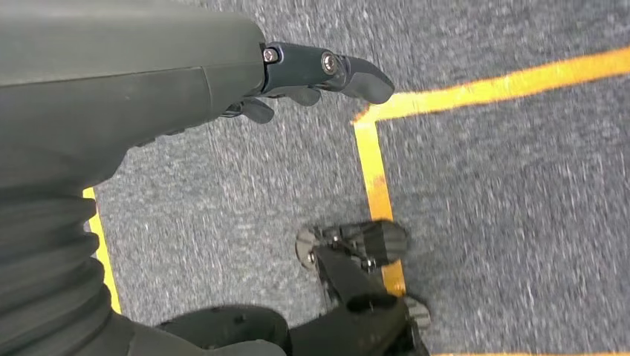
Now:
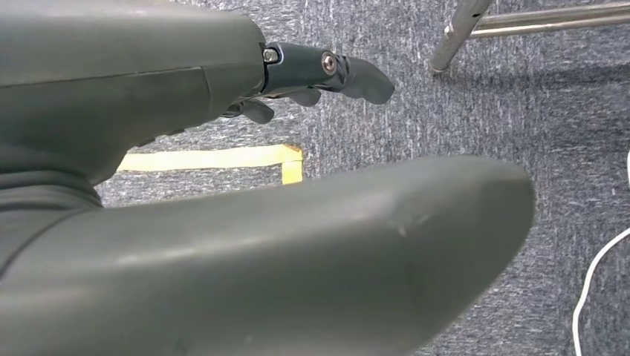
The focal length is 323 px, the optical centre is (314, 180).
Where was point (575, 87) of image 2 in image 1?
out of view
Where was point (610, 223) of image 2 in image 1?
out of view
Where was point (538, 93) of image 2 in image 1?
out of view
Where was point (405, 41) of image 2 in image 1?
out of view
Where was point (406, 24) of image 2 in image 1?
out of view
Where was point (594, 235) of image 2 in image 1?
out of view
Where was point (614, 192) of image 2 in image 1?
out of view
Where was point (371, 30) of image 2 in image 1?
out of view
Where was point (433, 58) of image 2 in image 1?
out of view
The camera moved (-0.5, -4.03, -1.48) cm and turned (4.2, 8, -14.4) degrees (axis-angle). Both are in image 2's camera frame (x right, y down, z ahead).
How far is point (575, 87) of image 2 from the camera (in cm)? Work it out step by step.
In image 1: out of view, so can't triangulate
Depth by eye ≈ 57.5 cm
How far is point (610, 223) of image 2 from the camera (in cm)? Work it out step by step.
In image 1: out of view, so can't triangulate
Depth by eye ≈ 56.0 cm
